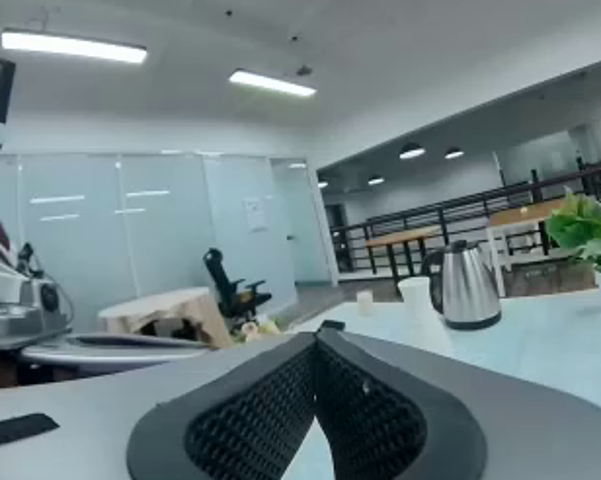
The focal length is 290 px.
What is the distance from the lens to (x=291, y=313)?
4.140 m

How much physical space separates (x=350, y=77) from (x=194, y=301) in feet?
12.855

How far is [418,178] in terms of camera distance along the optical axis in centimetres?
516.1

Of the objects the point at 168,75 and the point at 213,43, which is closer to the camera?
the point at 213,43

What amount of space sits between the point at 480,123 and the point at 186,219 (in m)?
4.716

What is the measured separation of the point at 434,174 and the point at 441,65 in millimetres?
2115

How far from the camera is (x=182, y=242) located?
3.496 metres

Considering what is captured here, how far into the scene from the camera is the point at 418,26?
10.387 feet

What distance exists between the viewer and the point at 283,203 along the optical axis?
472.0cm

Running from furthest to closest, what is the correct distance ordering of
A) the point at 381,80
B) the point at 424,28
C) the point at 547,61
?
the point at 381,80, the point at 424,28, the point at 547,61

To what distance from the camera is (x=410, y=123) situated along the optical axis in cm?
386.2

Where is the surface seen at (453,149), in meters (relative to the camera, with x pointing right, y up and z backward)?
(2.678, 1.527, -4.587)

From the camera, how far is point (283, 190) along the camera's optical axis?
187.04 inches

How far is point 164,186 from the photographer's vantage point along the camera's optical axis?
3437mm

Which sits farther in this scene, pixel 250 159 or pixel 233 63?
pixel 250 159

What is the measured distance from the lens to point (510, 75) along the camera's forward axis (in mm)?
2762

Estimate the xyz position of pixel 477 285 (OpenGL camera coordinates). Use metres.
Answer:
(0.438, -0.125, -0.674)

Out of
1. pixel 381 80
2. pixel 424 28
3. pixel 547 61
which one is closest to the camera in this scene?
pixel 547 61

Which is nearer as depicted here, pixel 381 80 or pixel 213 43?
pixel 213 43

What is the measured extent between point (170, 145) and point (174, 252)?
4.569 ft

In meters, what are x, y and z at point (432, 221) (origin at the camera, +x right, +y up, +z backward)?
(2.144, 0.265, -4.548)

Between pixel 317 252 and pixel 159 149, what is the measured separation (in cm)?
295.2

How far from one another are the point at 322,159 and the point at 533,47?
3.593 metres
